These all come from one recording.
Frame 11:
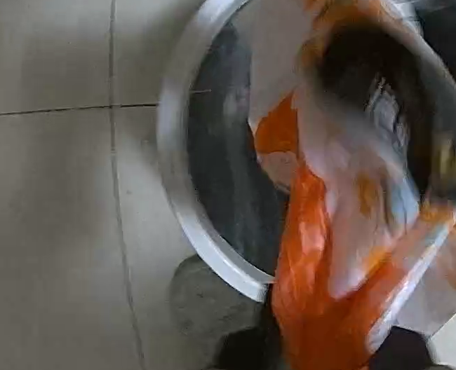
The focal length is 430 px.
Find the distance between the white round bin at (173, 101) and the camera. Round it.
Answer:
24 cm
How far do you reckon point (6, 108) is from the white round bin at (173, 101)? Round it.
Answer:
37 cm
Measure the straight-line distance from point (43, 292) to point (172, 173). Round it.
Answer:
42 cm
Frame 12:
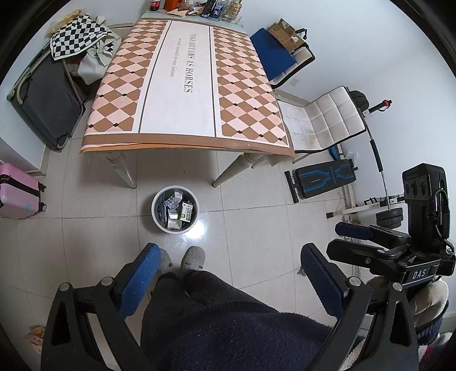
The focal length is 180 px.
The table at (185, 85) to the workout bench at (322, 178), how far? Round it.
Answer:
151 cm
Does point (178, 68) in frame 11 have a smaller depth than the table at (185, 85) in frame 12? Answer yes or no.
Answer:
Yes
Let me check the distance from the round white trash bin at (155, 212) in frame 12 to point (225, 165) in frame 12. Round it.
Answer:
66 cm
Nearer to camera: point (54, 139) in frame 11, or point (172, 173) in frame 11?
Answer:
Point (172, 173) in frame 11
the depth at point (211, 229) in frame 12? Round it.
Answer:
116 cm
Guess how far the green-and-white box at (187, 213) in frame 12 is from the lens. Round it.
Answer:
89 cm
